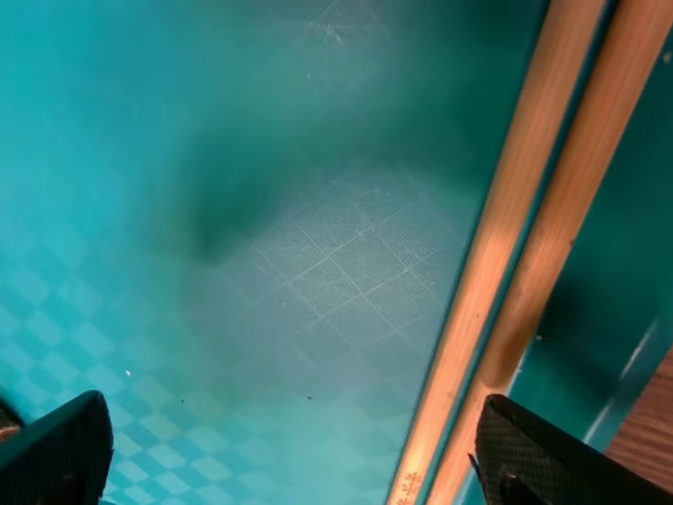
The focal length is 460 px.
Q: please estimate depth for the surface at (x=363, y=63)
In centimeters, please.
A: About 8.0 cm from the camera.
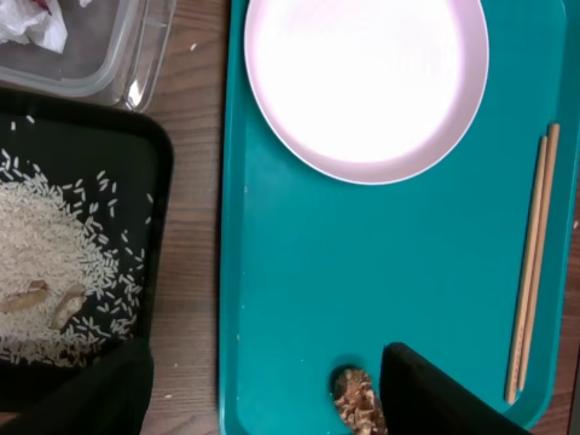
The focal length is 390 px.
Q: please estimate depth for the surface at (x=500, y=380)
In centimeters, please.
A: About 36.8 cm from the camera.
